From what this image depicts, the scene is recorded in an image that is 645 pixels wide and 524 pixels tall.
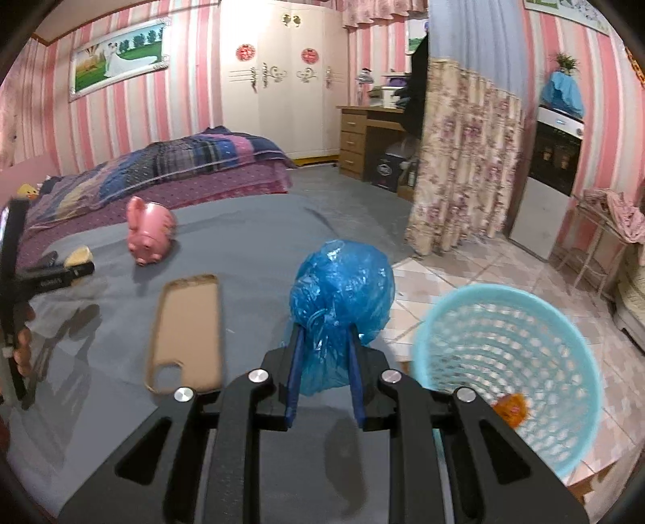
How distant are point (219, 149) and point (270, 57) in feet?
5.92

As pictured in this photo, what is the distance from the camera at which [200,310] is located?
23.9 cm

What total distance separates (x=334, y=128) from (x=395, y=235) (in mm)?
2063

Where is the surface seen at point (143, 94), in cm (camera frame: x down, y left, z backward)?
(-196.4, 207.4, -176.7)

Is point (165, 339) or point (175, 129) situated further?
point (175, 129)

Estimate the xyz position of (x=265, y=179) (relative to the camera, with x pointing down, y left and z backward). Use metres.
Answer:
(-0.454, 0.306, -1.241)

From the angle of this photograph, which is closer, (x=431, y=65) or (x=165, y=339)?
(x=165, y=339)

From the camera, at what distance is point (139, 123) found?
1937 millimetres

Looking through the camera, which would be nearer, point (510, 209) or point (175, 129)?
point (510, 209)

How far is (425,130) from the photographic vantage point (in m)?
0.87

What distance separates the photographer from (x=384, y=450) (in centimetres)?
13.5

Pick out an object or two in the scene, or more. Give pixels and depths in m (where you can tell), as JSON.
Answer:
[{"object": "light blue mesh basket", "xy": [507, 298]}, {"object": "crumpled blue plastic bag", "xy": [342, 282], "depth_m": 0.111}, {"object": "orange scrap", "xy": [512, 406]}]

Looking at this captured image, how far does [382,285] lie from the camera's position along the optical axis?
12.0cm

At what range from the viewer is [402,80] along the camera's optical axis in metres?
1.72

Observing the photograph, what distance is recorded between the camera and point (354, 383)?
0.08 m

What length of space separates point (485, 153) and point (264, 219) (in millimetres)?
1177

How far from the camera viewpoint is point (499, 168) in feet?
3.48

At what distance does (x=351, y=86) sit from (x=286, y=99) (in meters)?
0.90
